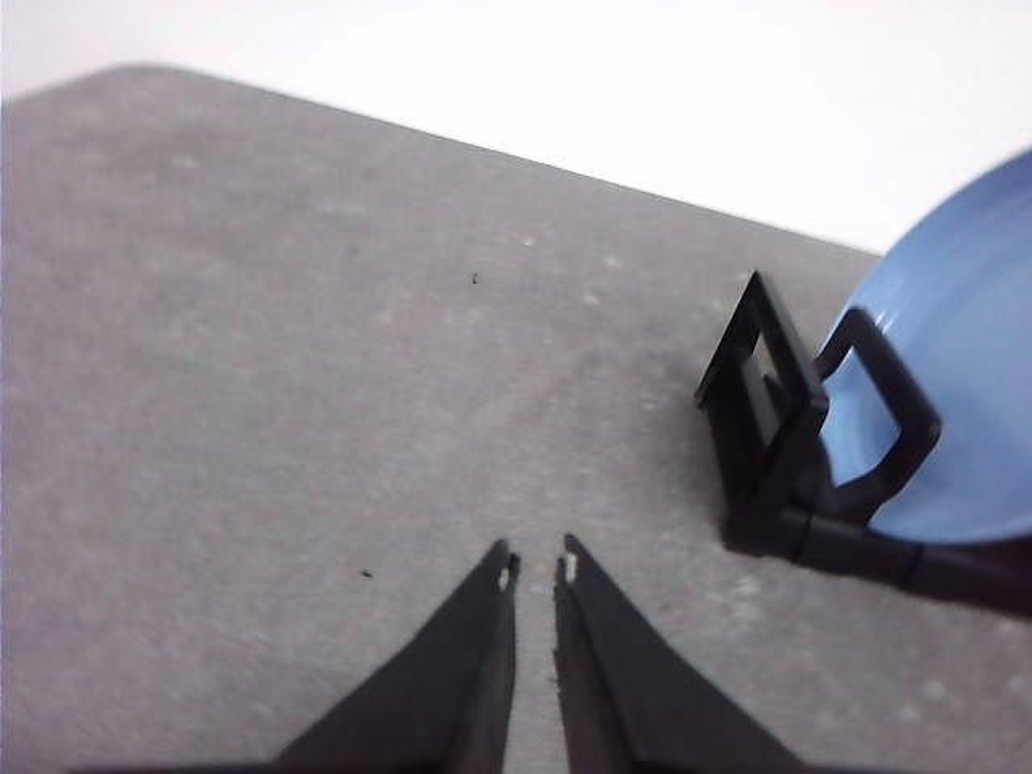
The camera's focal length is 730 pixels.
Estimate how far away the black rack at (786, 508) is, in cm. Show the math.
Actual size ~ 9.6 cm
Opposite edges: (847, 573), (898, 358)
Size in pixels = sqrt((898 - 847)**2 + (573 - 358)**2) = 221 px
Distance from the camera = focal length * actual size / size in pixels = 730 * 9.6 / 221 = 31.7 cm
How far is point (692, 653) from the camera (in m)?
0.262
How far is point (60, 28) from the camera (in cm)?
66.3
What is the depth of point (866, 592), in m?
0.314
